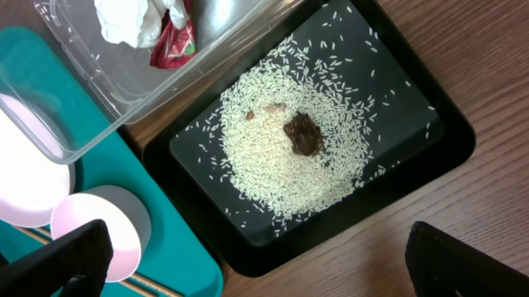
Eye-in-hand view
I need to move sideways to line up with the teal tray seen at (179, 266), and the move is 10.3 centimetres to the left.
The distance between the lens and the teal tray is 40.7 centimetres.
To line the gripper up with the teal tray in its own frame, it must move 26.9 centimetres down.
